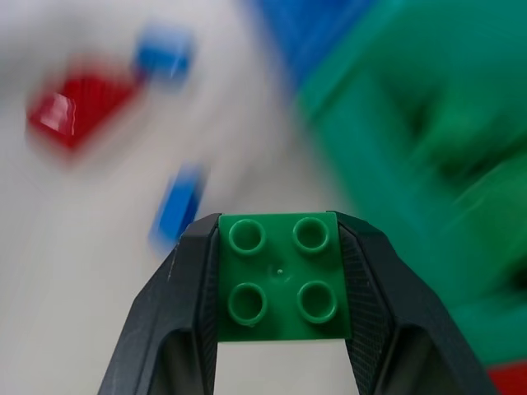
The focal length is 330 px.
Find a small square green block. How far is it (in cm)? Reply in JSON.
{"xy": [282, 279], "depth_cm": 8.1}
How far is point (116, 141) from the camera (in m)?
0.180
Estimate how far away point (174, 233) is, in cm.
13.9
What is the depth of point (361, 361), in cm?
7.2
